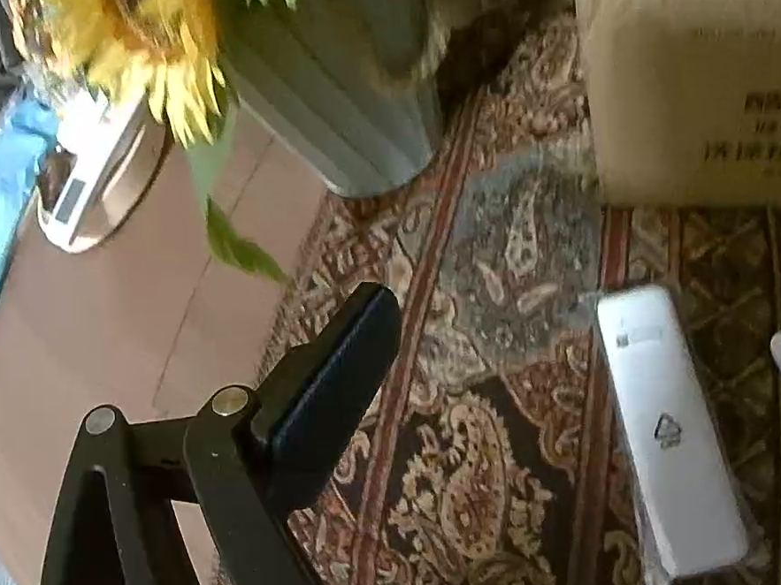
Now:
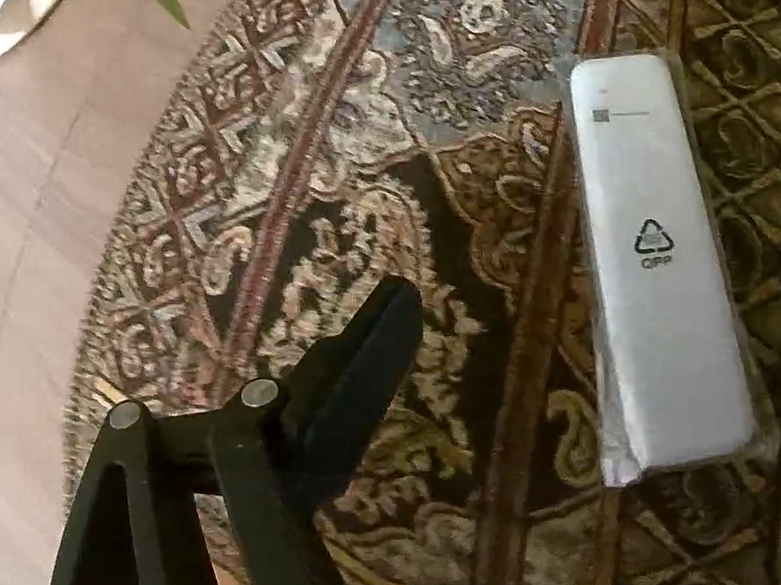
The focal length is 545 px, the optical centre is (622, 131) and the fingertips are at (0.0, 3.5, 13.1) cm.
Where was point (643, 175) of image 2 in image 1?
[656, 384]
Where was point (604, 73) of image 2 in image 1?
[621, 307]
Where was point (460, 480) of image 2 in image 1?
out of view
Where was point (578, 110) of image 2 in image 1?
[605, 336]
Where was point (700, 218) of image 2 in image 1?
[700, 408]
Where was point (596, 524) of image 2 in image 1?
out of view
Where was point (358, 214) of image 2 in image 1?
[452, 422]
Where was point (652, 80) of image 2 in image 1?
[657, 309]
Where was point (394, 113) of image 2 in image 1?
[467, 344]
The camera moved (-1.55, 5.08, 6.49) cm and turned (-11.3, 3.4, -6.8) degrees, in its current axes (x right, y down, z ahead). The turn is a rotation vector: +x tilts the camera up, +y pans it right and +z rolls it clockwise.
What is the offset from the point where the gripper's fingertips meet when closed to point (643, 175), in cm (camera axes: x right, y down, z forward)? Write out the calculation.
Match in image 1: (656, 384)
Lens distortion: too large to triangulate
Estimated depth ≈ 16.9 cm
Right of the camera = (x − centre x) × depth / focal length = (643 − 622) × 16.9 / 545 = 0.7 cm
Down from the camera = (y − centre y) × depth / focal length = (175 − 131) × 16.9 / 545 = 1.4 cm
From the fingertips = (right, down, depth) − fingertips = (0.7, 1.4, 16.9) − (0.0, 3.5, 13.1) = (0.7, -2.1, 3.8) cm
Between the fingers? no
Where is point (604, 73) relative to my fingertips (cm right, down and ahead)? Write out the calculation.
Match in image 1: (621, 307)
Lens distortion: too large to triangulate
Estimated depth ≈ 18.8 cm
Right of the camera = (x − centre x) × depth / focal length = (604 − 622) × 18.8 / 545 = -0.6 cm
Down from the camera = (y − centre y) × depth / focal length = (73 − 131) × 18.8 / 545 = -2.0 cm
From the fingertips = (right, down, depth) − fingertips = (-0.6, -2.0, 18.8) − (0.0, 3.5, 13.1) = (-0.6, -5.5, 5.7) cm
Between the fingers? no
